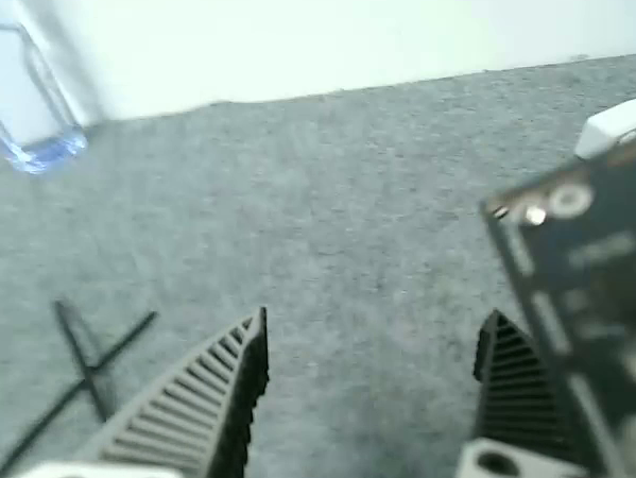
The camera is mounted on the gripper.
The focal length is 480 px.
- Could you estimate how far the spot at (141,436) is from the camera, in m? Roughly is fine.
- 0.08 metres
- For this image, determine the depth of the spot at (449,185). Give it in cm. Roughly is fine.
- 32 centimetres
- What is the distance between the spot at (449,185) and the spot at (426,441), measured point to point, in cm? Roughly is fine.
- 17 centimetres
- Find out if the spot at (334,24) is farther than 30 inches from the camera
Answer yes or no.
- No
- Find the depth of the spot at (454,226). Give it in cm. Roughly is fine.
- 29 centimetres
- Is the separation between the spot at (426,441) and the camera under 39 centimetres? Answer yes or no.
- Yes
